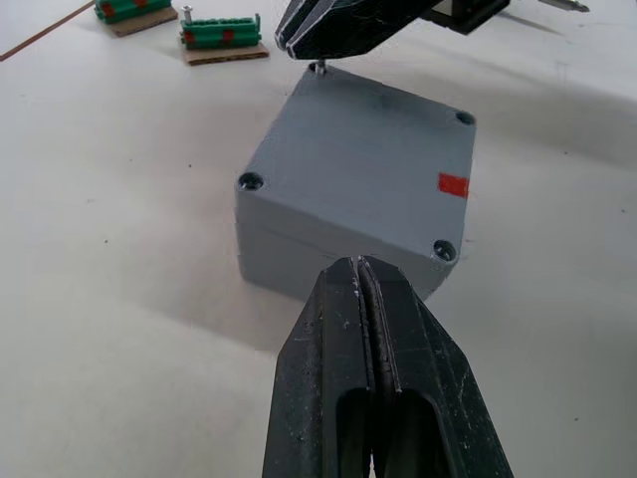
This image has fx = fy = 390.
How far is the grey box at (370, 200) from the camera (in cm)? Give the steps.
True span ≈ 6.9 cm
Edges: (251, 161), (462, 231)
Span in the image = √((462 − 251)² + (231 − 161)²) = 222 px
Depth = focal length × true span / span in the image = 390 × 6.9 / 222 = 12.1 cm
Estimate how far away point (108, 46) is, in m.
0.236
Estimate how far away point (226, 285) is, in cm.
16.2
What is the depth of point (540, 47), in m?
0.319
